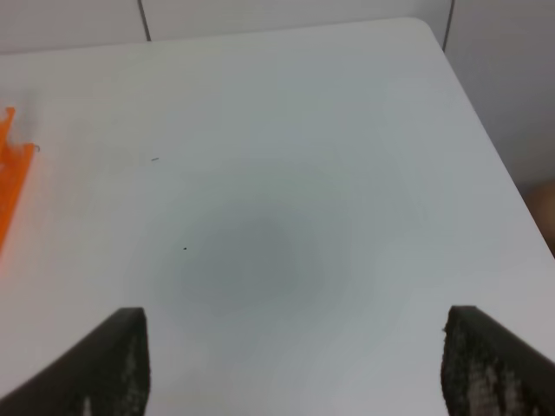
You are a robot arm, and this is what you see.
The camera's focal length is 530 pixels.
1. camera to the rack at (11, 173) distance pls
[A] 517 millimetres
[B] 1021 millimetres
A
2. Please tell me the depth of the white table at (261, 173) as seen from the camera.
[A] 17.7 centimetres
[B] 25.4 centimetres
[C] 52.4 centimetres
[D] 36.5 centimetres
C
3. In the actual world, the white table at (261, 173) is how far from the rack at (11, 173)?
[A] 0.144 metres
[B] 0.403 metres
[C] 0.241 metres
C
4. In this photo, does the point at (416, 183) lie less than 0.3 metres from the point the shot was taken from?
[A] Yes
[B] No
B
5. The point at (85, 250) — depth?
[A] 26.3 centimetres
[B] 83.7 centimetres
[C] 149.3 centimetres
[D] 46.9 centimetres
D
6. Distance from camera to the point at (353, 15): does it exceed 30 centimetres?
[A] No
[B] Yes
B
